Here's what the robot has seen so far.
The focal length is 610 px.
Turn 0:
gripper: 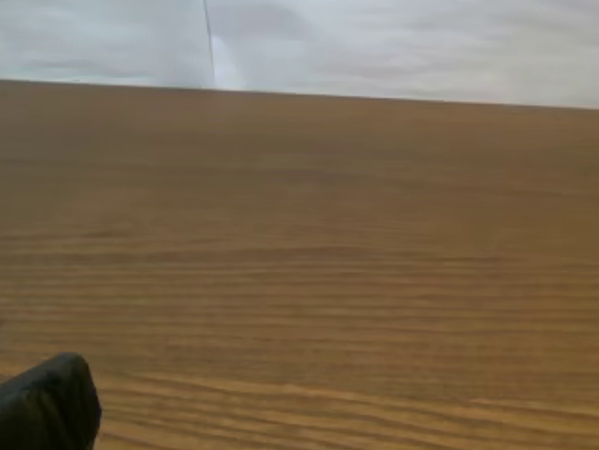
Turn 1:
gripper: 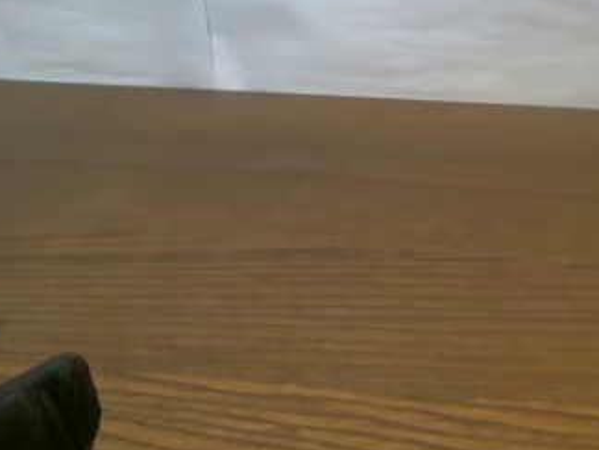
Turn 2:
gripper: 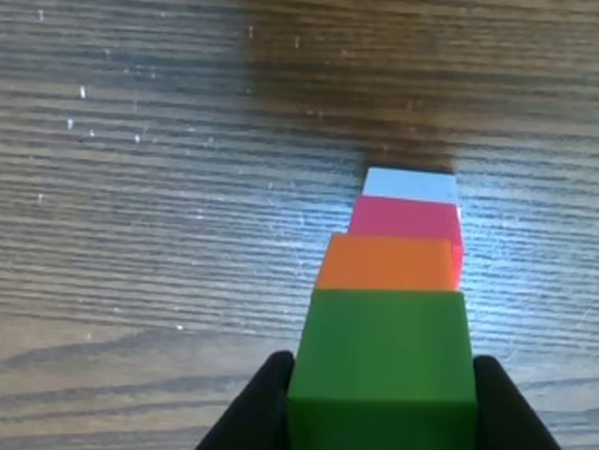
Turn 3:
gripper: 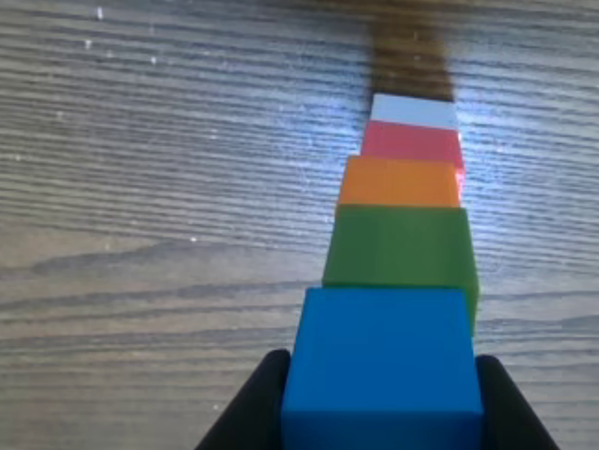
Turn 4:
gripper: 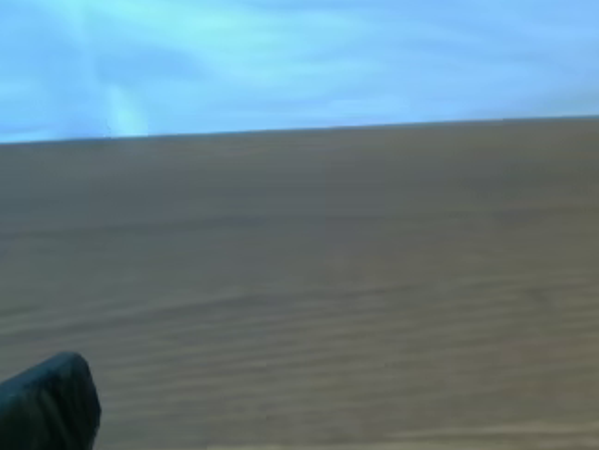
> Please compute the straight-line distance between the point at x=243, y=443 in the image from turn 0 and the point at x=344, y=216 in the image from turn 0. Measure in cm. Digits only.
19.8
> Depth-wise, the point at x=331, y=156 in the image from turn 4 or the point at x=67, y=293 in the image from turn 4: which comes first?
point at x=67, y=293 in the image from turn 4
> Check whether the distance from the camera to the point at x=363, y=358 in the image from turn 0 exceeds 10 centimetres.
yes
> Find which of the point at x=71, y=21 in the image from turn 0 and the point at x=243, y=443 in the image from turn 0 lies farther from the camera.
point at x=71, y=21 in the image from turn 0
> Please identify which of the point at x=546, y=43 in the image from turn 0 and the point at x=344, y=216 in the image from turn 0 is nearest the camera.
point at x=344, y=216 in the image from turn 0
